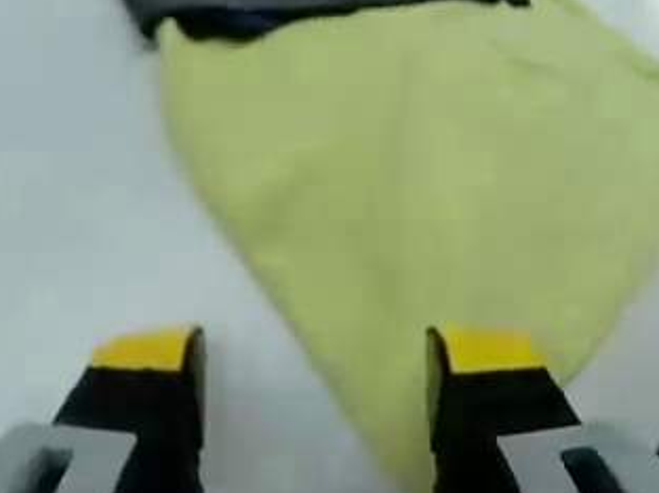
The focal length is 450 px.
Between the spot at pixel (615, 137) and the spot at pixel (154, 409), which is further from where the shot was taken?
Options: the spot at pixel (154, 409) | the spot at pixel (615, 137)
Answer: the spot at pixel (615, 137)
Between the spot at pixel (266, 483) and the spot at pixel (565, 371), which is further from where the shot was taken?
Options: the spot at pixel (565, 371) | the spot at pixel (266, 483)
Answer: the spot at pixel (565, 371)
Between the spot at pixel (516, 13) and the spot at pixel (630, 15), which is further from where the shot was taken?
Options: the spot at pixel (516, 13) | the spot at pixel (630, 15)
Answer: the spot at pixel (630, 15)
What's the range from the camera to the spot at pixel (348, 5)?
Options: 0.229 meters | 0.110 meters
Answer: 0.229 meters
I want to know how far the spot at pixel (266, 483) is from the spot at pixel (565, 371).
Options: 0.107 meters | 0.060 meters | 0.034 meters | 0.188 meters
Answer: 0.107 meters
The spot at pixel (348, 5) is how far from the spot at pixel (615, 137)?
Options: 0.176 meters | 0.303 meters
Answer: 0.176 meters
